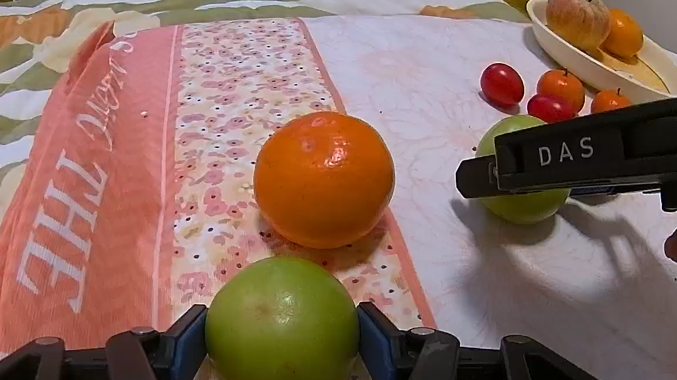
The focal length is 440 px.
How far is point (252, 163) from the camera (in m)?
0.237
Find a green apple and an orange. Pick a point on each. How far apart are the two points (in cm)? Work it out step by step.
Green apple: at (283, 330), depth ≈ 12.1 cm
Orange: at (325, 171), depth ≈ 17.2 cm
Offset across the image ≈ 5.2 cm
Depth offset = 17.2 − 12.1 = 5.1 cm
Total distance = √(offset across the image² + depth offset²) = √(5.2² + 5.1²) = 7.3 cm
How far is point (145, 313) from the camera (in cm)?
16.9
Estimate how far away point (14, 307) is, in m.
0.116
